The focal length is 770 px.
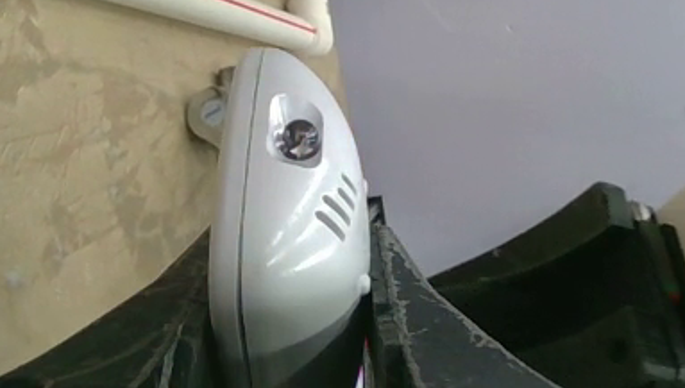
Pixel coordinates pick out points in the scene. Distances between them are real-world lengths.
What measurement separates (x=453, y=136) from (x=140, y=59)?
1.611 feet

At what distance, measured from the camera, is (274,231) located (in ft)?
0.33

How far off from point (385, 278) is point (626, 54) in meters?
0.72

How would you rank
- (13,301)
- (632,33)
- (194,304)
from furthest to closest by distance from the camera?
(632,33) > (13,301) > (194,304)

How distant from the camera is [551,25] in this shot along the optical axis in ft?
2.52

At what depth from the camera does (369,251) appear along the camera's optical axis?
0.379 feet

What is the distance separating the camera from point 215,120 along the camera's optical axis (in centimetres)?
41.5

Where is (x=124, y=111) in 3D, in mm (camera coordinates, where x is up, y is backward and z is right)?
(39, -358, -102)

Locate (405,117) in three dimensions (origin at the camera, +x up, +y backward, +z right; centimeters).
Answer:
(8.4, -82.3, 6.7)

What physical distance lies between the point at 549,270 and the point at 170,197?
0.20 meters

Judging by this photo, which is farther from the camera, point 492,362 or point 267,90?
point 267,90

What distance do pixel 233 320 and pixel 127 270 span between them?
0.26 metres

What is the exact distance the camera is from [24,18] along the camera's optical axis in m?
0.29

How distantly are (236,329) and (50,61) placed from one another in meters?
0.24

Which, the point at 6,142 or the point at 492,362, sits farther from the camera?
the point at 6,142

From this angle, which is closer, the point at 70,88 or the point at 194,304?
the point at 194,304

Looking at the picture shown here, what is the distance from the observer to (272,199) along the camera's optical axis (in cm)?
10.4

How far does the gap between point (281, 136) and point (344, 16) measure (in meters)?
0.72

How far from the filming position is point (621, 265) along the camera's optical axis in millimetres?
264

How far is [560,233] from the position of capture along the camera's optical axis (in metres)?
0.28

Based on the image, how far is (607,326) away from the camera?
0.812 ft

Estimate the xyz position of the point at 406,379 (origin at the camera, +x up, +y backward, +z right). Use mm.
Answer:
(-19, -80, 6)

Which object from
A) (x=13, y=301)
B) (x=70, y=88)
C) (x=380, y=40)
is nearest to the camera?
(x=13, y=301)
